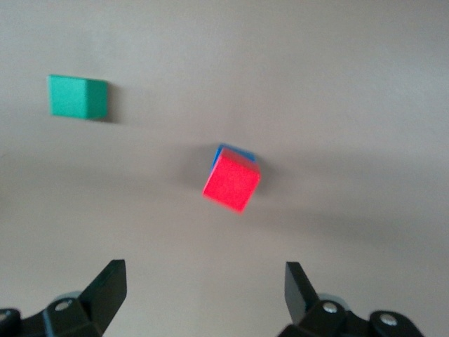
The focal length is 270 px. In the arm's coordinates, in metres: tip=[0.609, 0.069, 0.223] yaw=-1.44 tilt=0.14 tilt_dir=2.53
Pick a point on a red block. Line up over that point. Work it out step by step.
Red block: at (231, 181)
Going straight down, the gripper lands at: (227, 194)
Error right in the image ~ 0.005 m
Error up in the image ~ 0.014 m
Image right, in the arm's axes = (cos(yaw), sin(yaw)) = (cos(-1.44), sin(-1.44)) = (0.130, -0.991)
Image up, in the arm's axes = (-sin(yaw), cos(yaw)) = (0.991, 0.130)
Move = error right * image right + error up * image up = 0.005 * (0.130, -0.991) + 0.014 * (0.991, 0.130) = (0.015, -0.003) m
New position = tip + move = (0.609, 0.069) + (0.015, -0.003) = (0.624, 0.066) m
Length of the move = sqrt(0.015**2 + (-0.003)**2) = 0.015 m
Lined up before the move (within 0.02 m)? 0.015 < 0.02, so yes
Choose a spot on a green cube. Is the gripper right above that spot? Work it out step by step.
Green cube: at (78, 97)
Going straight down, the gripper lands at: (227, 194)
Error right in the image ~ -0.179 m
Error up in the image ~ 0.110 m
Image right, in the arm's axes = (cos(yaw), sin(yaw)) = (cos(-1.44), sin(-1.44)) = (0.130, -0.991)
Image up, in the arm's axes = (-sin(yaw), cos(yaw)) = (0.991, 0.130)
Move = error right * image right + error up * image up = -0.179 * (0.130, -0.991) + 0.110 * (0.991, 0.130) = (0.086, 0.192) m
New position = tip + move = (0.609, 0.069) + (0.086, 0.192) = (0.695, 0.261) m
Length of the move = sqrt(0.086**2 + 0.192**2) = 0.210 m
Lined up (within 0.02 m)? 0.210 >= 0.02, so no
